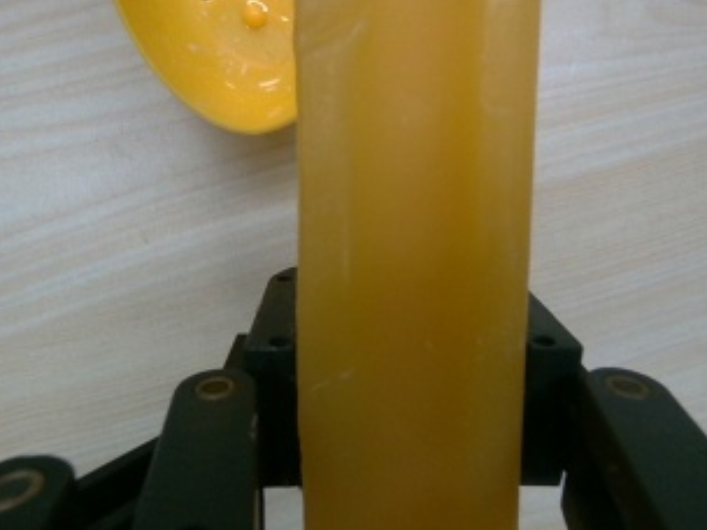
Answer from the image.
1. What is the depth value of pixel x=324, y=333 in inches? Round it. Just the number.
3
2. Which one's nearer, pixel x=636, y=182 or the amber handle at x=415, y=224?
amber handle at x=415, y=224
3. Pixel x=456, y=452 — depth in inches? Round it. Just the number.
3
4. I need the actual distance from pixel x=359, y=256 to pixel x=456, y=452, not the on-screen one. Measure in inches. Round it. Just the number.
1
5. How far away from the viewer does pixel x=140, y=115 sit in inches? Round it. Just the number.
7
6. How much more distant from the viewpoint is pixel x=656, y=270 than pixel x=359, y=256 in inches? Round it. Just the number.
6
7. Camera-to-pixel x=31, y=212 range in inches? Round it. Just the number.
7
